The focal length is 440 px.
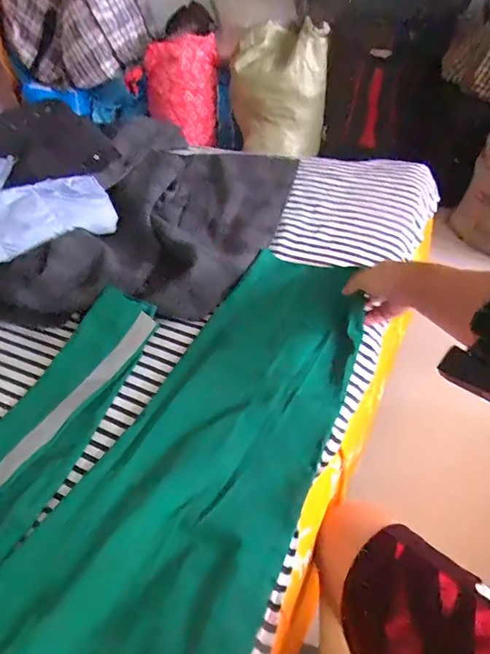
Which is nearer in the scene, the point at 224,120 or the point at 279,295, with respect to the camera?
the point at 279,295

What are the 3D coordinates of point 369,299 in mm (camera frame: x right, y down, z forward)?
(195, -43, 697)

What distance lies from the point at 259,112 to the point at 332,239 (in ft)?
3.298

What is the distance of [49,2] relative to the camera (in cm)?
158.9

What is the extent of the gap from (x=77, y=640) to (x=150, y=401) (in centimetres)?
28.6

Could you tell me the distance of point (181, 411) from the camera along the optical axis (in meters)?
0.621

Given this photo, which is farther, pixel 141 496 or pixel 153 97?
pixel 153 97

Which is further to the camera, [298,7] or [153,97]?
[153,97]

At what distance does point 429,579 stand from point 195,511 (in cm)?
26.1

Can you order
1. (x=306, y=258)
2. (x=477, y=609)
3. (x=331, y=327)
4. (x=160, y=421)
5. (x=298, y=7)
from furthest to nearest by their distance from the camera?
(x=298, y=7) > (x=306, y=258) > (x=331, y=327) > (x=160, y=421) > (x=477, y=609)

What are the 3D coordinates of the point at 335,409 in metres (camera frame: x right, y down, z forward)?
(0.125, 0.114, 0.613)

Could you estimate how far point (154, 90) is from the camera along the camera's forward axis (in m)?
1.604

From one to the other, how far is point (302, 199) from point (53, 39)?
138.6 centimetres

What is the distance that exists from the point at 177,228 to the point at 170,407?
357mm

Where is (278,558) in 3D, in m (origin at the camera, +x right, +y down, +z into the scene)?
(0.038, 0.260, 0.499)

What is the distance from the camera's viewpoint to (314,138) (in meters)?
1.666

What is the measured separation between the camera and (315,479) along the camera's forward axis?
1.820ft

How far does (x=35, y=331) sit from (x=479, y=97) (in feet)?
4.478

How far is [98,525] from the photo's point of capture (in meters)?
0.521

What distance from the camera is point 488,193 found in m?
1.308

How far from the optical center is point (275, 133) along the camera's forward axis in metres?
1.664

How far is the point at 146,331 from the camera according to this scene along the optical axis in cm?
68.6

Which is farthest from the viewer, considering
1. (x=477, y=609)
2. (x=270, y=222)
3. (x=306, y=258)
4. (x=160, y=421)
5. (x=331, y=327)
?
(x=270, y=222)
